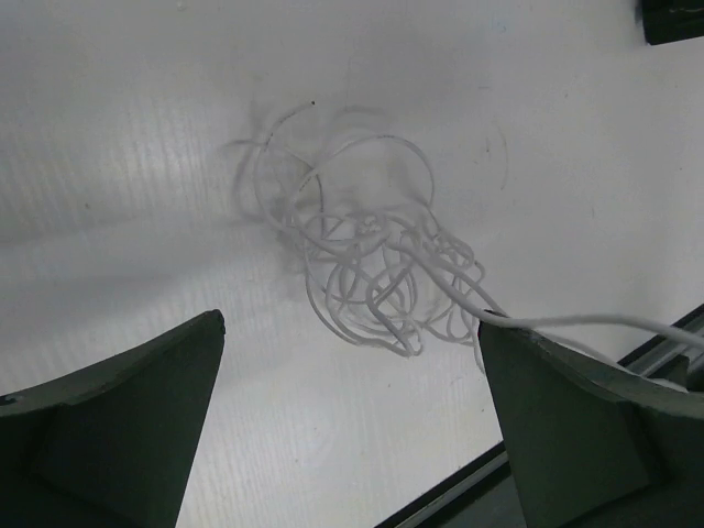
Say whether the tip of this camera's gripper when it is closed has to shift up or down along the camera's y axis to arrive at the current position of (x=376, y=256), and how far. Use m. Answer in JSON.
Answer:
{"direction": "up", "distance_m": 0.025}

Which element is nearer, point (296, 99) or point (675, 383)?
point (296, 99)

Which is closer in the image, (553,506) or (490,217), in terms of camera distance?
(553,506)

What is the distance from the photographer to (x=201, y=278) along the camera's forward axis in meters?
0.19

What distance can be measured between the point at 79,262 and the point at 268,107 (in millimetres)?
97

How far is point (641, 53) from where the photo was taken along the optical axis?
337 mm

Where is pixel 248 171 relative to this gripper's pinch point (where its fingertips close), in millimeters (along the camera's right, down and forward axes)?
(-45, -60, 37)

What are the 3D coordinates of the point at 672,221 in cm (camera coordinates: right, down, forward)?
(32.4, -5.0, 43.5)

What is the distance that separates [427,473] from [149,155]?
0.27m

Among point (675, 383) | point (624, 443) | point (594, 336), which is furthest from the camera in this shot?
point (675, 383)

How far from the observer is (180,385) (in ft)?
0.37

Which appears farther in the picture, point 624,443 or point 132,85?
point 132,85

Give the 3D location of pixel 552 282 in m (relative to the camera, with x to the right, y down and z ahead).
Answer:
(0.156, 0.009, 0.338)

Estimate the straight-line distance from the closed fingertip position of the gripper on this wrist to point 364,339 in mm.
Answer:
97

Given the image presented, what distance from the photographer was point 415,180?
0.786 feet

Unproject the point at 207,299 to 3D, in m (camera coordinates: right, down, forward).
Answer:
(-0.065, 0.013, 0.189)

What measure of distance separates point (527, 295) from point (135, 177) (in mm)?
272

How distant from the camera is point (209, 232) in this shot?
7.22 inches

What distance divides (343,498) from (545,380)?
20.8 cm

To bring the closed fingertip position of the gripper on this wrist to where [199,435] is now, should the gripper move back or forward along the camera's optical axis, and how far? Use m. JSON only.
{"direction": "back", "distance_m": 0.022}

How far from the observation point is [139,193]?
0.17m

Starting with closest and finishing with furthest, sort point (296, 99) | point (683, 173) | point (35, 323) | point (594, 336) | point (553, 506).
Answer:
point (553, 506) < point (35, 323) < point (296, 99) < point (594, 336) < point (683, 173)

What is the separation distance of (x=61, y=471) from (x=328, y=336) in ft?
0.54

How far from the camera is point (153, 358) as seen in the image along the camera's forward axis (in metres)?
0.10

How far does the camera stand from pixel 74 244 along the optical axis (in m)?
0.16

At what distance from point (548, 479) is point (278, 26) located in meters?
0.19

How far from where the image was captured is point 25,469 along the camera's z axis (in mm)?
61
